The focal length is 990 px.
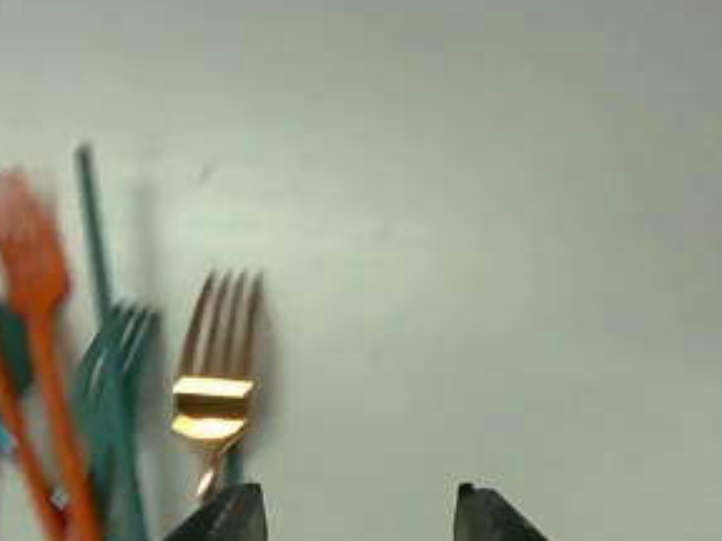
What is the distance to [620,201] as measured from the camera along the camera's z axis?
311 millimetres

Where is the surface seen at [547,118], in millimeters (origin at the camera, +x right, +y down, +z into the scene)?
(59, -47, 320)

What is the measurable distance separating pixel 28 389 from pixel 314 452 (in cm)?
10.2

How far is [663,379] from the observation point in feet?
0.982

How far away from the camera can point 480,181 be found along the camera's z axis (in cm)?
32.0

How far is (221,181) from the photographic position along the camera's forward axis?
336 mm

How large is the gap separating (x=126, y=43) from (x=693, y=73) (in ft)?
0.621

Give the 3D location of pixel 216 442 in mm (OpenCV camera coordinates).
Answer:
(-46, 55, 312)

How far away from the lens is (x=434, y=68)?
1.082ft

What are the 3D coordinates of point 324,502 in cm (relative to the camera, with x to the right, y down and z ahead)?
(-1.2, 7.4, 31.1)

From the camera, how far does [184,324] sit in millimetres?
330

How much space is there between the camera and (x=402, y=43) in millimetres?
333

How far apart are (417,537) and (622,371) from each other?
0.082 meters

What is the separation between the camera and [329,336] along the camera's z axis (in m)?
0.320

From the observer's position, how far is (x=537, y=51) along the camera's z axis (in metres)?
0.325

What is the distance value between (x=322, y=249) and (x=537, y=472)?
0.326 feet

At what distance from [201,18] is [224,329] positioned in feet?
0.358

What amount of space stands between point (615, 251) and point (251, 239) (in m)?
0.117

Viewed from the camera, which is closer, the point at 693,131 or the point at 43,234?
the point at 693,131
